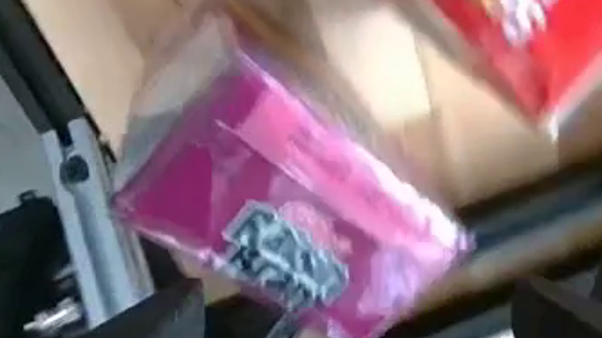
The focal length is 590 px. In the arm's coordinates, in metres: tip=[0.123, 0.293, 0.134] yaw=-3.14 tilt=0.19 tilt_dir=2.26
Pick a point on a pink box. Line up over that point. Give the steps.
Pink box: pixel (282, 226)
Going straight down, the gripper lands at: (356, 250)
Offset right in the image ≈ -0.016 m
Offset up in the image ≈ 0.008 m
Image right, in the arm's axes = (cos(yaw), sin(yaw)) = (cos(-3.14), sin(-3.14)) = (-1.000, -0.002)
Image up, in the arm's axes = (-sin(yaw), cos(yaw)) = (0.002, -1.000)
Move = offset right * image right + offset up * image up = -0.016 * (-1.000, -0.002) + 0.008 * (0.002, -1.000) = (0.016, -0.008) m
Goal = tip + move = (0.123, 0.293) + (0.016, -0.008) = (0.139, 0.285) m
Length of the move = sqrt(0.016^2 + (-0.008)^2) = 0.018 m
Lined up before the move (within 0.02 m)? 0.018 < 0.02, so yes
